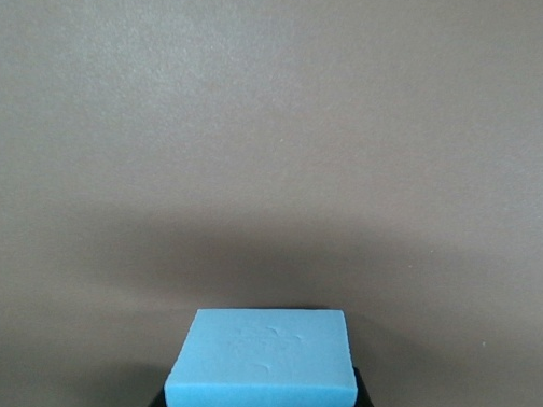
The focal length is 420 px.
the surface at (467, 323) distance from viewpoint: 0.18 m
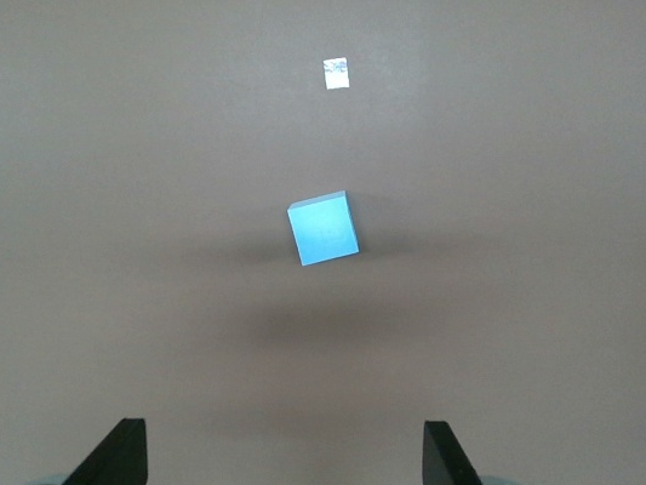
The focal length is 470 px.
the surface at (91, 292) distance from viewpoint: 0.55 m
